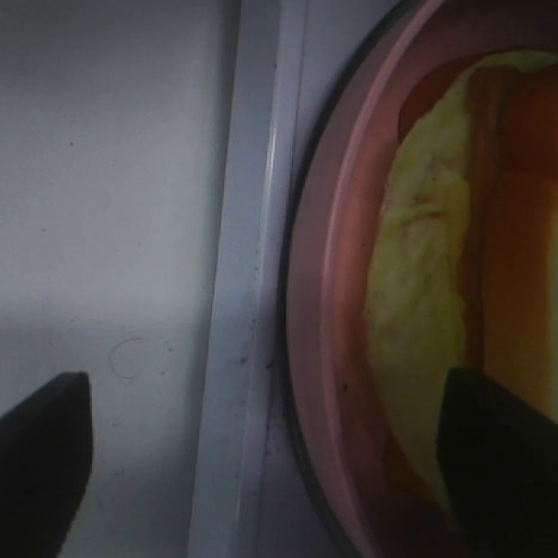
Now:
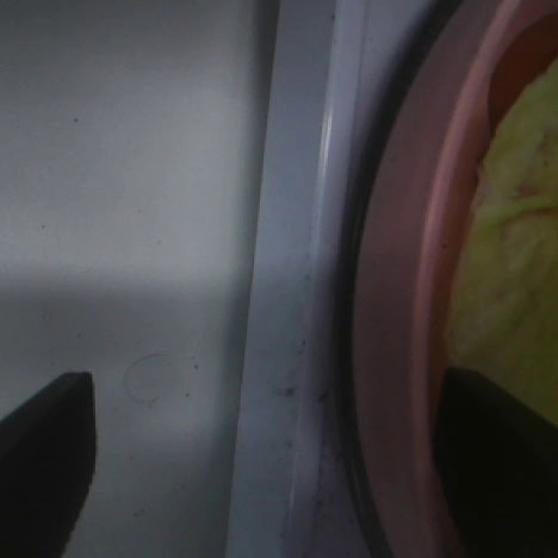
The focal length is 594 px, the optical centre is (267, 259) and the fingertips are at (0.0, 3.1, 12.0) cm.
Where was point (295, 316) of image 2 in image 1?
[247, 300]
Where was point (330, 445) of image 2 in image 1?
[276, 406]
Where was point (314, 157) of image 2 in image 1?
[262, 173]
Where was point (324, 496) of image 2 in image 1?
[272, 448]
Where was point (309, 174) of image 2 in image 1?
[258, 186]
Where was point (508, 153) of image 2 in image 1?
[406, 170]
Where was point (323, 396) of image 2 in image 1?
[270, 363]
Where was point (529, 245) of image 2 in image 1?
[424, 241]
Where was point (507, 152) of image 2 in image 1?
[405, 169]
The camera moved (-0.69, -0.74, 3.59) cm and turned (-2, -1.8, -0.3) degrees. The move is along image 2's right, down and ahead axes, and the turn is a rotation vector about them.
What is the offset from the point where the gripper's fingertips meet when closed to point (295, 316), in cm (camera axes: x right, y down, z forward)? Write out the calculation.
Match in image 1: (247, 300)
Lens distortion: small
Corrected for the turn = (247, 300) rotated by (2, 1.8, 0.3) degrees = (266, 279)
Parallax in y = 279 - 316 = -37 px
Pixels from centre = 279 - 259 = 20 px
Depth = (focal length * move down - pixels from centre * move ahead) / parallax = (594 * (-0.74) - 20 * 3.59) / (-37) = (-439.56 - 71.8) / (-37) = -511.36 / (-37) = 13.8 cm
Right of the camera = (x - centre x) * depth / focal length = (295 - 267) * 13.8 / 594 = 0.7 cm
Down from the camera = (y - centre y) * depth / focal length = (316 - 259) * 13.8 / 594 = 1.3 cm
From the fingertips = (right, down, depth) - fingertips = (0.7, 1.3, 13.8) - (0.0, 3.1, 12.0) = (0.7, -1.8, 1.8) cm
If I closed now, would that point be between the fingertips? no
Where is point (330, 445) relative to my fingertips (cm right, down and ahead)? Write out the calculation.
Match in image 1: (276, 406)
Lens distortion: small
Corrected for the turn = (276, 406) rotated by (2, 1.8, 0.3) degrees = (294, 384)
Parallax in y = 384 - 445 = -61 px
Pixels from centre = 384 - 259 = 125 px
Depth = (focal length * move down - pixels from centre * move ahead) / parallax = (594 * (-0.74) - 125 * 3.59) / (-61) = (-439.56 - 448.75) / (-61) = -888.31 / (-61) = 14.6 cm
Right of the camera = (x - centre x) * depth / focal length = (330 - 267) * 14.6 / 594 = 1.5 cm
Down from the camera = (y - centre y) * depth / focal length = (445 - 259) * 14.6 / 594 = 4.6 cm
From the fingertips = (right, down, depth) - fingertips = (1.5, 4.6, 14.6) - (0.0, 3.1, 12.0) = (1.5, 1.5, 2.6) cm
If I closed now, would that point be between the fingertips? no
